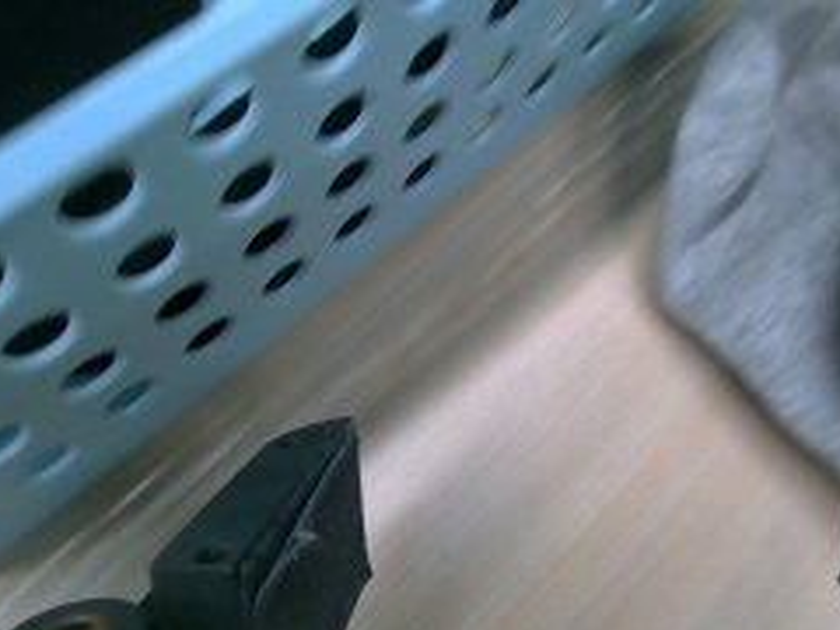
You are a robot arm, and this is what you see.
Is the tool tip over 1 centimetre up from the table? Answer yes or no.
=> yes
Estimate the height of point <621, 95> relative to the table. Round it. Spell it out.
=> zero centimetres
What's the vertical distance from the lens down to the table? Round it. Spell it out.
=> fifteen centimetres
